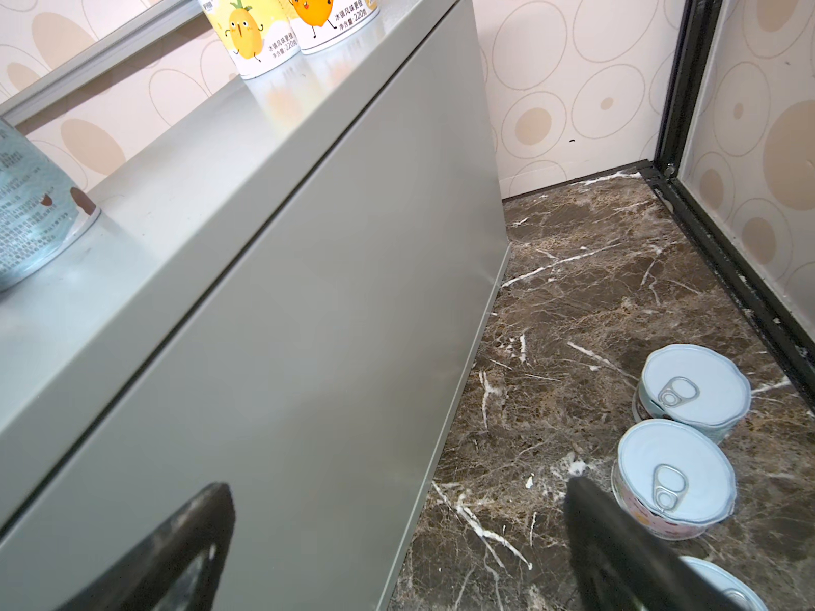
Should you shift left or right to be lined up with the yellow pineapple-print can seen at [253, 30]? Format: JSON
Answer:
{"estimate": "left"}
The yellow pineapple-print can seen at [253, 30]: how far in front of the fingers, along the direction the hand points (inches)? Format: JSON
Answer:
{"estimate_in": 11.5}
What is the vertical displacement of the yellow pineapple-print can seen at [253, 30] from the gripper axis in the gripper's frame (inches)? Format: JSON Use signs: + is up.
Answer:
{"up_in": 5.9}
